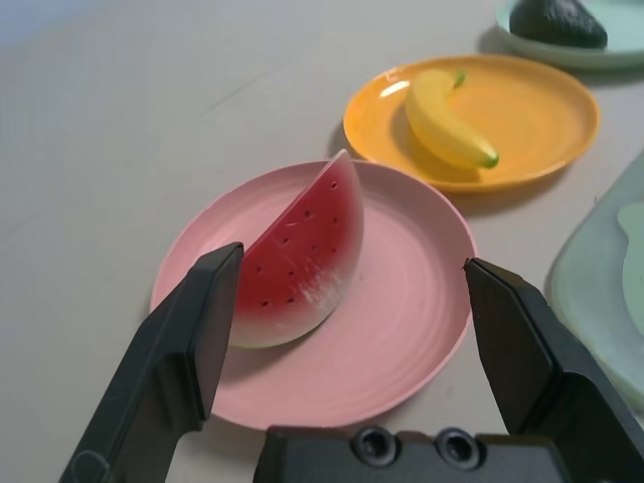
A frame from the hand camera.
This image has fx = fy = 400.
Is the point at (163,425) nearer the camera than the watermelon wedge at (298,252), or is it the reverse? Reply in plain English.
Depth-wise, of the point at (163,425) and the watermelon wedge at (298,252), the nearer is the point at (163,425).
What distance is the point at (372,231) from the camera at? Reply in plain English.
The z-distance from the camera to the point at (372,231) is 26.2 cm.
what is distance between the watermelon wedge at (298,252) and the point at (372,231)
Reply in plain English.
Straight-line distance, the watermelon wedge at (298,252) to the point at (372,231): 8.2 cm.
Which one's nearer, the point at (580,399) or the point at (432,188)? Reply in plain English.
In the comparison between the point at (580,399) and the point at (432,188), the closer to the camera is the point at (580,399).
In this picture, how far from the camera is the point at (462,105)? Reply in plain English.
The depth of the point at (462,105) is 33.1 cm.
the depth at the point at (264,218)? Reply in plain English.
The point at (264,218) is at a depth of 28.1 cm.
Tell me the distance from the viewpoint to the point at (152,467). Reply in plain English.
The z-distance from the camera to the point at (152,467) is 7.4 cm.
